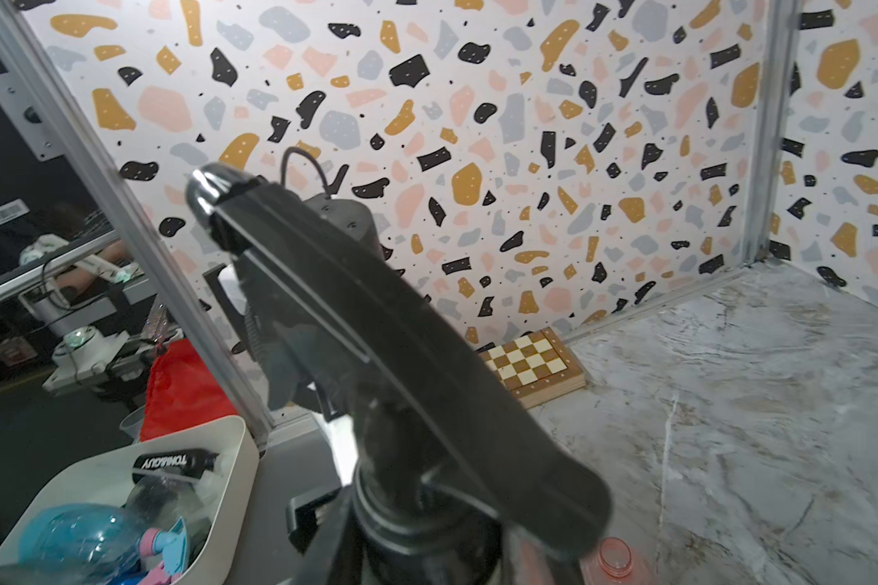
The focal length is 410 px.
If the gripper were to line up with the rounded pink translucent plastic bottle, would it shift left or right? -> Right!
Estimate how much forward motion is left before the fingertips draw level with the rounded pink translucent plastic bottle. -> I'd say 14 cm.
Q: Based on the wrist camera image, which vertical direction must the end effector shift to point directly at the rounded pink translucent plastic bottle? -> Down in the wrist-cam view.
